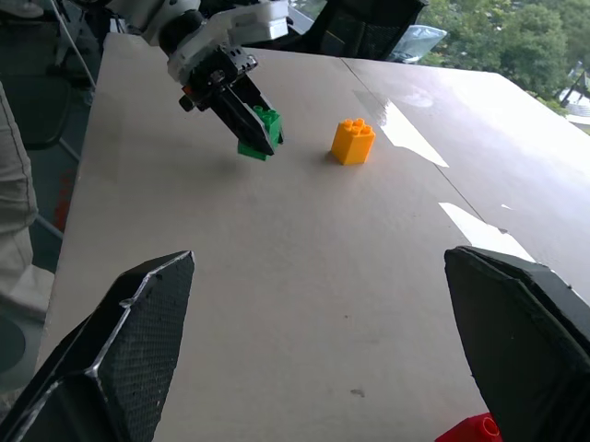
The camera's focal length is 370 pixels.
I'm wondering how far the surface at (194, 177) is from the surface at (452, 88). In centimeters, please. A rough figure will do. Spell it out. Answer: Fifty-five centimetres.
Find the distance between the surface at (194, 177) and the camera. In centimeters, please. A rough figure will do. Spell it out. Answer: Thirty-four centimetres.
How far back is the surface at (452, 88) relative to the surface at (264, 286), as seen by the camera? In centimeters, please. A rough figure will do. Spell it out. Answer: Forty centimetres.
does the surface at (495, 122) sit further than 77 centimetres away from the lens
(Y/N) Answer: N.
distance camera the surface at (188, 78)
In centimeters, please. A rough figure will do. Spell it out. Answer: Thirty-two centimetres.
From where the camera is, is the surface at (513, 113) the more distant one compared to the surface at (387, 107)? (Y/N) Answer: Y.
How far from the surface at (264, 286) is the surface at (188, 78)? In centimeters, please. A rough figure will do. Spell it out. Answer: Twenty centimetres.
